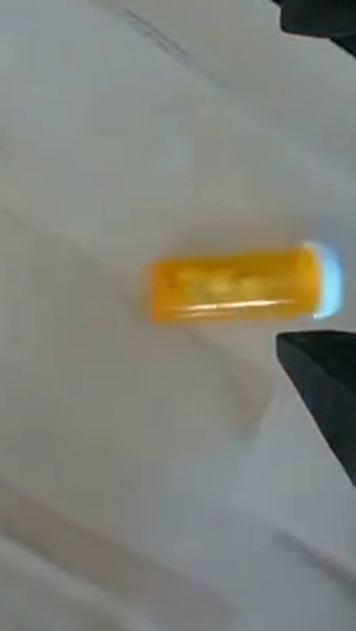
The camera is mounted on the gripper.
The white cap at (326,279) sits 23.3 centimeters from the camera.
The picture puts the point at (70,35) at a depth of 25.0 centimeters.
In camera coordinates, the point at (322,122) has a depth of 27.6 centimeters.
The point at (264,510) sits 24.5 centimeters from the camera.
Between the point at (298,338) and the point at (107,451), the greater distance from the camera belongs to the point at (107,451).
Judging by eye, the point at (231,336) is 25.1 centimeters from the camera.
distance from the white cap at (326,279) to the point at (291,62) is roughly 10.8 centimeters
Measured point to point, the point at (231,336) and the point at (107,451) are 6.1 centimeters apart.
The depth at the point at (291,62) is 27.6 centimeters.
